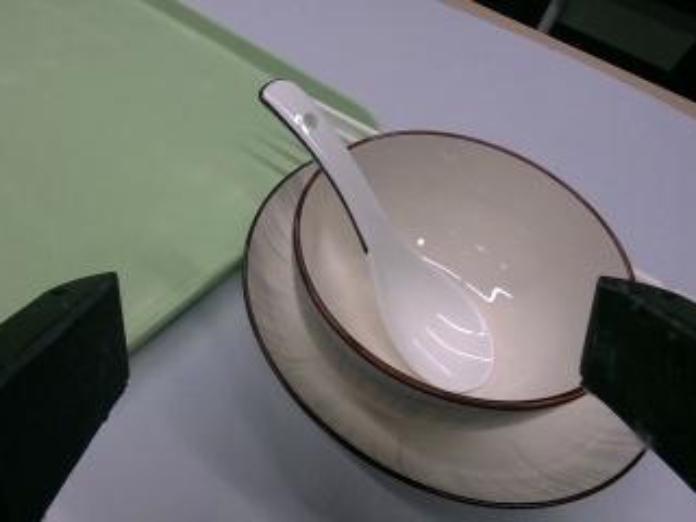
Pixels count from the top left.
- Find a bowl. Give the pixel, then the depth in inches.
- (460, 270), 8.6 in
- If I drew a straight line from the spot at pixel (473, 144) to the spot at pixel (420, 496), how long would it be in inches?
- 5.4 in
